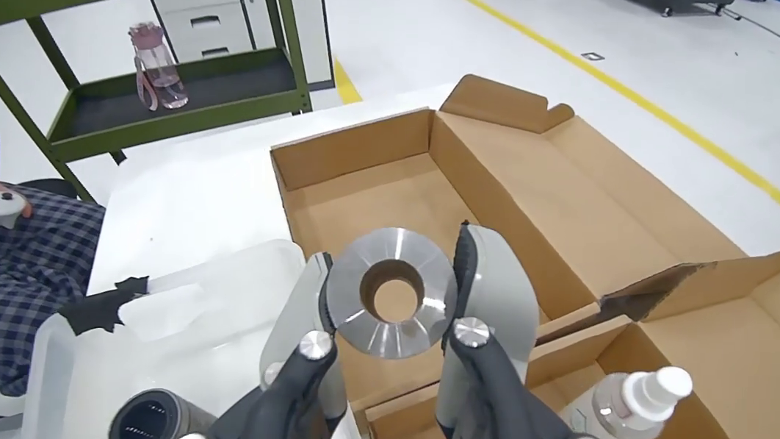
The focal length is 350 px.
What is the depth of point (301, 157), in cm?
43.3
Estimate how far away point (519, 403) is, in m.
0.073
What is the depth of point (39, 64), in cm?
222.0
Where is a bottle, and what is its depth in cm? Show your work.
Position in the image: (625, 410)
Edge pixels: (610, 375), (657, 436)
Apparent span = √((657 - 610)² + (436 - 375)²) = 77 px
Actual span ≈ 4.0 cm
Distance from the camera = focal length × actual span / apparent span = 350 × 4.0 / 77 = 18.2 cm
